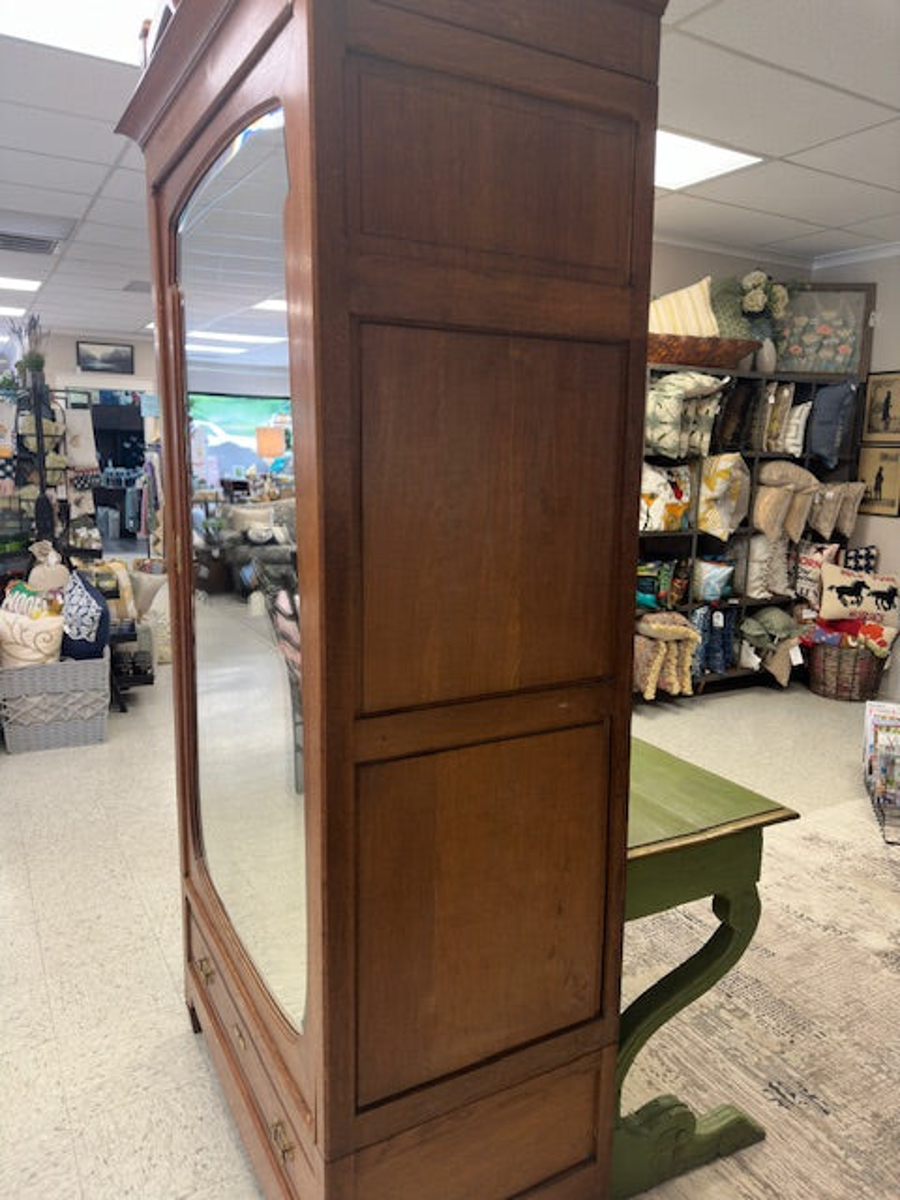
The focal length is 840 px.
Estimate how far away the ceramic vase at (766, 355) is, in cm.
529.3
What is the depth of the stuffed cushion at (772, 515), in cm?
534.4
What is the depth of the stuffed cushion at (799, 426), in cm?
544.1
